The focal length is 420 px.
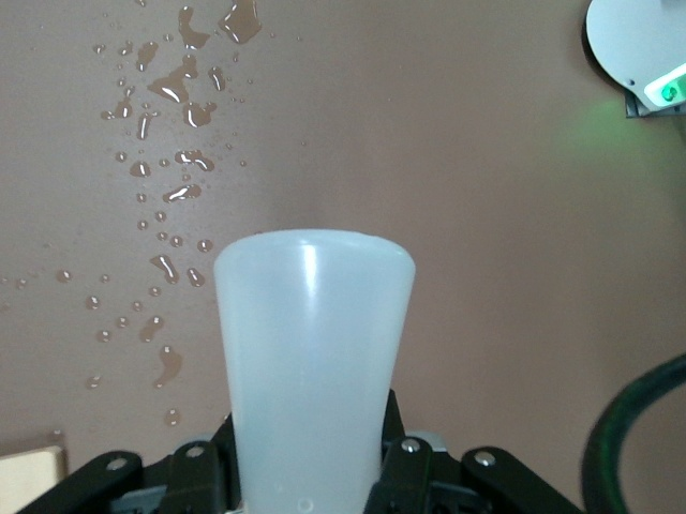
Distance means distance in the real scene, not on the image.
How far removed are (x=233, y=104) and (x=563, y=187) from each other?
0.360 metres

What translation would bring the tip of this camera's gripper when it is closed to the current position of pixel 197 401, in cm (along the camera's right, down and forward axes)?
(-11.2, 5.9, 17.9)

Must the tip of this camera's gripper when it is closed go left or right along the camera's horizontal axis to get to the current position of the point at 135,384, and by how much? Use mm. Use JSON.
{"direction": "left", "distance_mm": 160}

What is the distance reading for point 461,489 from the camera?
10.4cm

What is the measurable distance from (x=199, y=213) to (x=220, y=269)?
258 millimetres

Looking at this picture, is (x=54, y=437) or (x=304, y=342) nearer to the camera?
(x=304, y=342)

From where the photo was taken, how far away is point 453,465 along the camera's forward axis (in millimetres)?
114

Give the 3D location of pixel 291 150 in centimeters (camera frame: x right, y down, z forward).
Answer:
(-5.2, -10.3, 39.5)

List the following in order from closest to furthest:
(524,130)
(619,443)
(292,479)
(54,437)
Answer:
(292,479)
(54,437)
(619,443)
(524,130)

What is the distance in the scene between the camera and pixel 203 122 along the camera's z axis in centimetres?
38.1

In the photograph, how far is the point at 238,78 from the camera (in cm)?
39.5

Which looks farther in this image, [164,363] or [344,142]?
[344,142]

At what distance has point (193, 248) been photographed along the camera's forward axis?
361mm

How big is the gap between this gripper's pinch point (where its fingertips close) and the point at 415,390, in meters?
0.242

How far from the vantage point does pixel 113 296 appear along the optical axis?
13.45 inches

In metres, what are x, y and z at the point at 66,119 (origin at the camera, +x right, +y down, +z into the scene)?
(-0.241, -0.121, 0.355)

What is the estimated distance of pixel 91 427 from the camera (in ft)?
1.059

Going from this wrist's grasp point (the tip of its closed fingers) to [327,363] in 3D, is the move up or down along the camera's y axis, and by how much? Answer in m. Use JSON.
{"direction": "up", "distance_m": 0.031}

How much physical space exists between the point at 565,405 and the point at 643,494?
121 millimetres

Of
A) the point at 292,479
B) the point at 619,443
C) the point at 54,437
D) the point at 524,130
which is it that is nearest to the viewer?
the point at 292,479

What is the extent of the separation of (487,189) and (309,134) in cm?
19.3

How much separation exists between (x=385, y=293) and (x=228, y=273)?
4.7 centimetres

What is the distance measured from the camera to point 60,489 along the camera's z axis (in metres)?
0.098

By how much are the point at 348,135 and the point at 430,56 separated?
0.136 meters

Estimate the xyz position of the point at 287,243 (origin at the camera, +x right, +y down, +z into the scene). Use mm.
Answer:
(-16, -4, 116)

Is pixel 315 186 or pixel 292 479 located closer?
pixel 292 479

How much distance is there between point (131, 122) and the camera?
0.367 m
